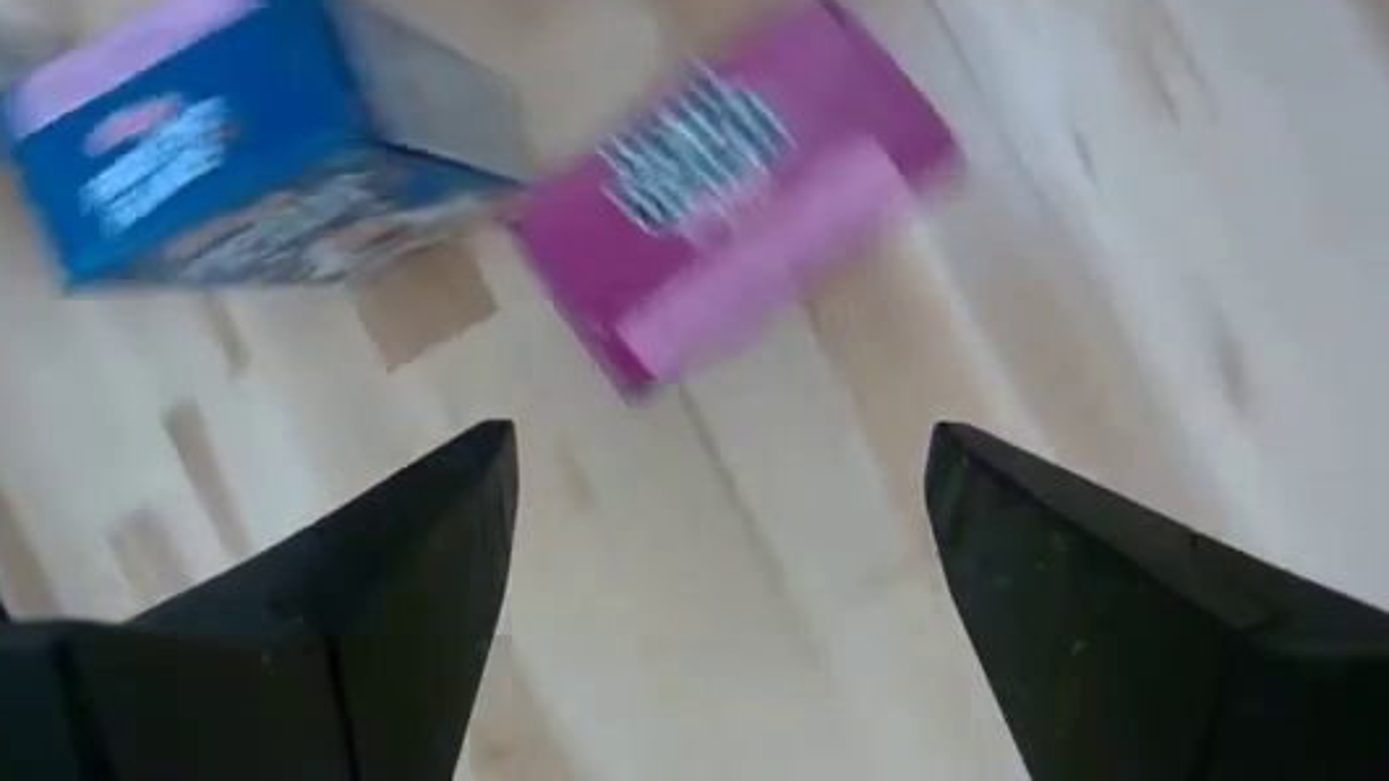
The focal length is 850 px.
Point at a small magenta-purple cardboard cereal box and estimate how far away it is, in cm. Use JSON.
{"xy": [779, 158], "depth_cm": 14.3}
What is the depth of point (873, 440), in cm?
26.3
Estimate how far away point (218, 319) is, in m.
0.302
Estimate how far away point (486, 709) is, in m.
0.292
